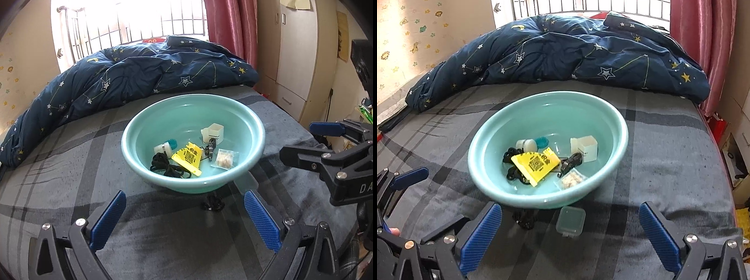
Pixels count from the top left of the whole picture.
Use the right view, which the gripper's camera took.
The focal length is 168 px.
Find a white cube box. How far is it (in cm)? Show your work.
Position in the image: (585, 148)
Edges: (582, 137), (586, 162)
Span in the image = √((586 - 582)² + (162 - 137)²) = 25 px
True span ≈ 4.9 cm
Depth = focal length × true span / span in the image = 168 × 4.9 / 25 = 32.9 cm
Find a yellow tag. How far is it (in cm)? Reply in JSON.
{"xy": [534, 166], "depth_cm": 30.3}
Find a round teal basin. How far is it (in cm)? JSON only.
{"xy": [609, 118], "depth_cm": 29.0}
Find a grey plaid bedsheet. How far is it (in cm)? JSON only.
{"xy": [656, 156], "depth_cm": 31.9}
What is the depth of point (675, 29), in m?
0.664
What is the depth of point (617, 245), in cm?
21.2
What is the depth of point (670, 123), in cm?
38.5
